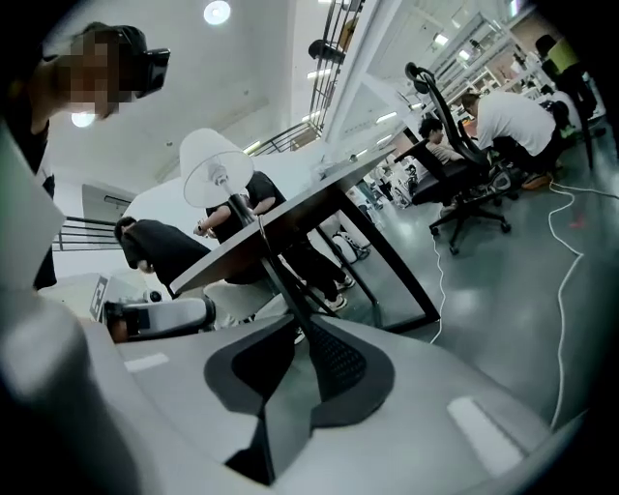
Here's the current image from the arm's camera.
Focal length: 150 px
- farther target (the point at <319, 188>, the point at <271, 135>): the point at <271, 135>
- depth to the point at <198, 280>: 24cm
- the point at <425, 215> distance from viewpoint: 150cm
